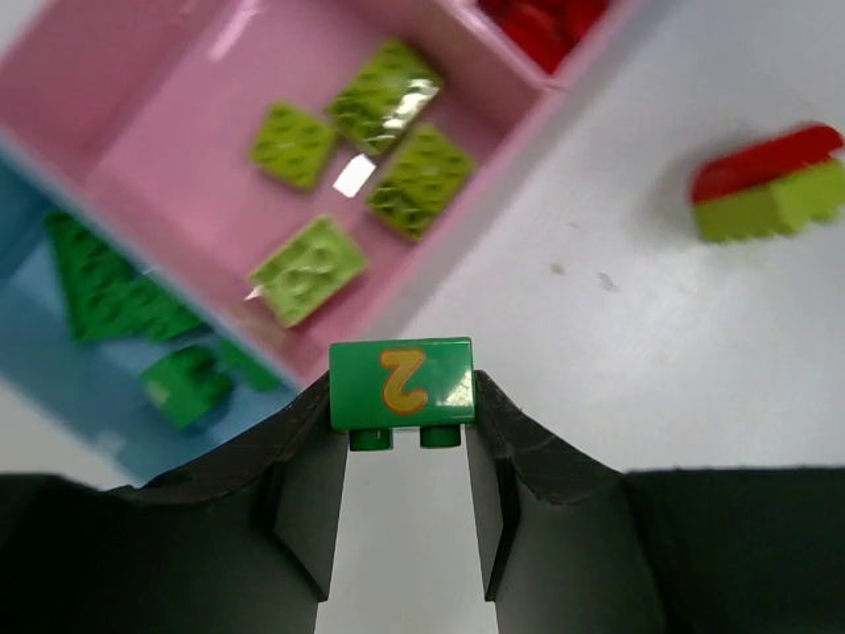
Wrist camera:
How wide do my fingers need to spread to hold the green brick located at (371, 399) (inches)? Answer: 0.7 inches, roughly.
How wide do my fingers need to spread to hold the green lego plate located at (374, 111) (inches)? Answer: 1.3 inches, roughly.
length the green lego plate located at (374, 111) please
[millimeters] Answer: 50 millimeters, roughly.
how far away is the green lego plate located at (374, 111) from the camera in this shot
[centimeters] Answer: About 24.0 centimeters.
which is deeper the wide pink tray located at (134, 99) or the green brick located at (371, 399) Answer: The wide pink tray is more distant.
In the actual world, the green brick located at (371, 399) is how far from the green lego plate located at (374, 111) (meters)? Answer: Best guess: 0.173 meters.
